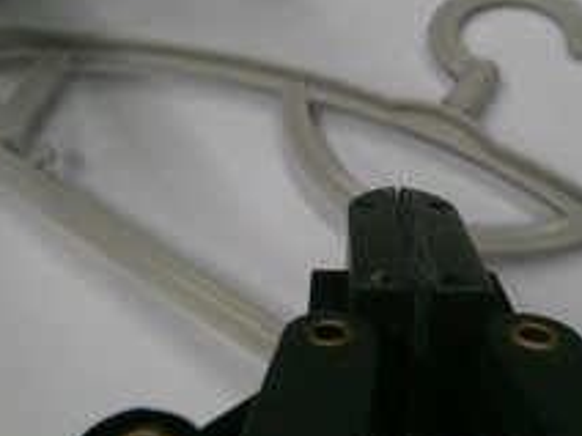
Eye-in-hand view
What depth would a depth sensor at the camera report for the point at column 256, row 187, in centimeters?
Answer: 21.5
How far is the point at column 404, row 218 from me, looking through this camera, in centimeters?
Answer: 10.0
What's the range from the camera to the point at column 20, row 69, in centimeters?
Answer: 27.0
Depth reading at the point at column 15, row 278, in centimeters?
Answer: 21.2
